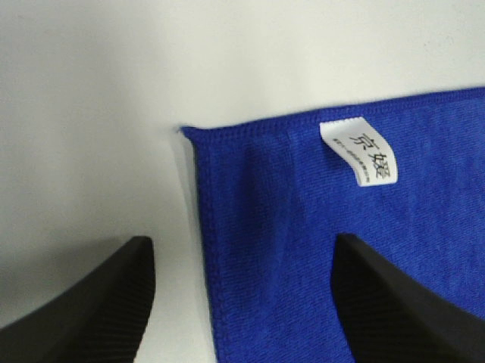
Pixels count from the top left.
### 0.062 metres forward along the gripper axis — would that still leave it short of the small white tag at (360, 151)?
no

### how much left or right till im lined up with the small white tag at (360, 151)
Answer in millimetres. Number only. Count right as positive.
47

